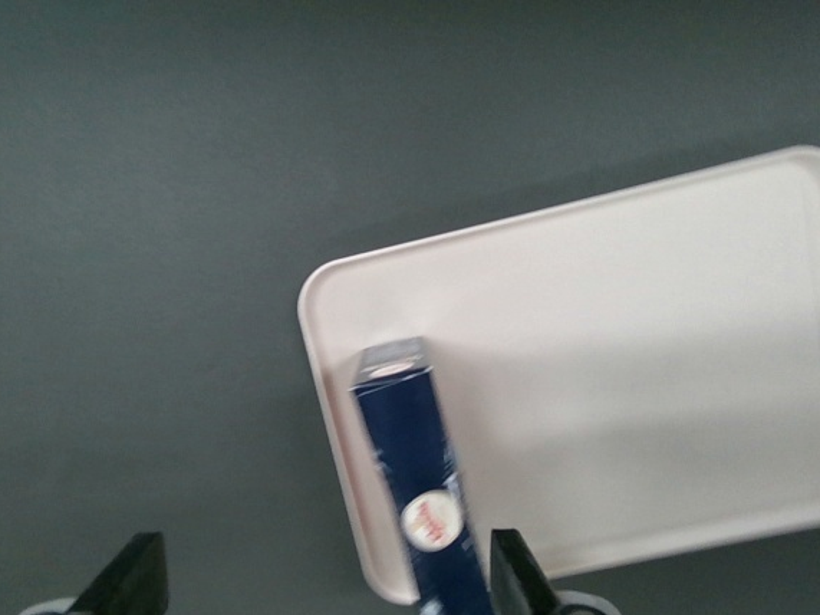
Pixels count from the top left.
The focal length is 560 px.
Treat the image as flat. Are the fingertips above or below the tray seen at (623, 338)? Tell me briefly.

In the image, the fingertips are below the tray seen at (623, 338).

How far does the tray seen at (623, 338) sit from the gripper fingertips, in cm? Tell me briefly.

The tray seen at (623, 338) is 30.3 cm away.

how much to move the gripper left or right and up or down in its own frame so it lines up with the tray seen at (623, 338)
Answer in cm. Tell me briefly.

The gripper should go 19.5 cm right and 2.4 cm up.

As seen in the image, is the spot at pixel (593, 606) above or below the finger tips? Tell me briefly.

The spot at pixel (593, 606) appears below the finger tips in the image.

